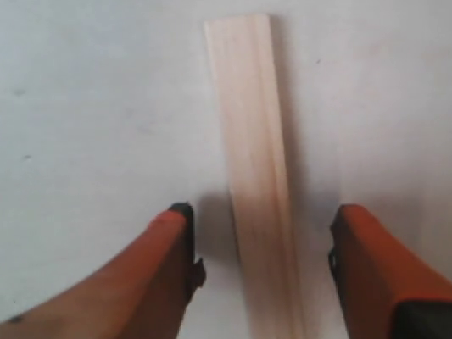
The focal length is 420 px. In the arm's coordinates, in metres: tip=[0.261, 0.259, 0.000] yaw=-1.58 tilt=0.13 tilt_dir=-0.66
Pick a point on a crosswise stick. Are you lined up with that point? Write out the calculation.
Crosswise stick: at (238, 41)
Where the gripper would land: (267, 225)
Offset right in the picture ≈ -0.009 m
Offset up in the picture ≈ 0.054 m
Picture right, in the arm's axes = (cos(yaw), sin(yaw)) = (cos(-1.58), sin(-1.58)) = (-0.009, -1.000)
Picture up, in the arm's axes = (-sin(yaw), cos(yaw)) = (1.000, -0.009)
Move = offset right × picture right + offset up × picture up = -0.009 × (-0.009, -1.000) + 0.054 × (1.000, -0.009) = (0.054, 0.009) m
Goal = tip + move = (0.261, 0.259) + (0.054, 0.009) = (0.315, 0.268) m
Length of the move = √(0.054² + 0.009²) = 0.055 m
Lined up (within 0.02 m)? 0.055 ≥ 0.02, so no
